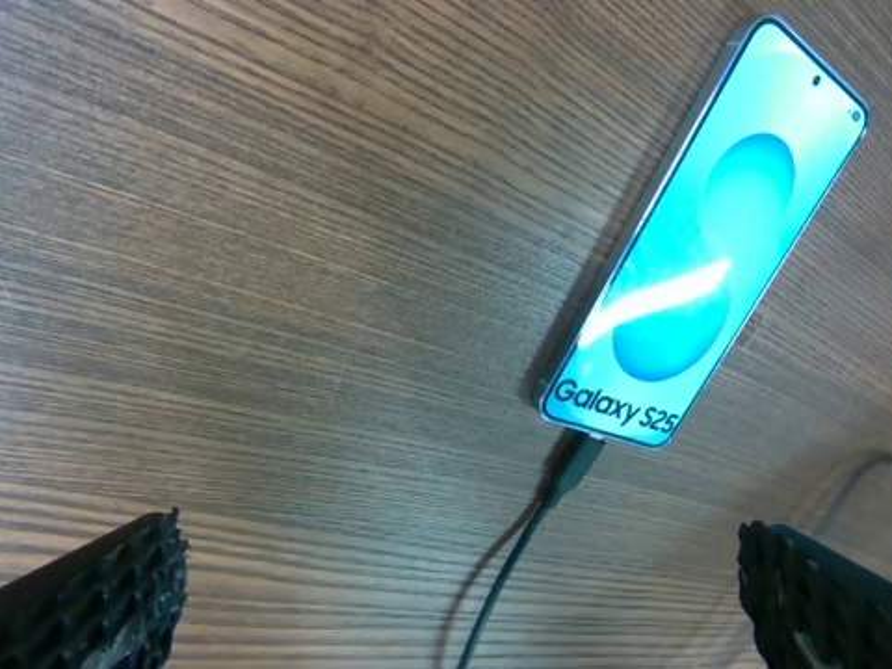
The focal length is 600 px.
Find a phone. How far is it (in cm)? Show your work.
Pixel: (777, 123)
Edges: (602, 435), (815, 53)
Apparent span = √((815 − 602)² + (435 − 53)²) = 437 px
True span ≈ 14.6 cm
Depth = focal length × true span ÷ apparent span = 600 × 14.6 ÷ 437 = 20.0 cm
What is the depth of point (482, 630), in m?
0.261
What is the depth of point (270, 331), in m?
0.168
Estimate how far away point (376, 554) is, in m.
0.220
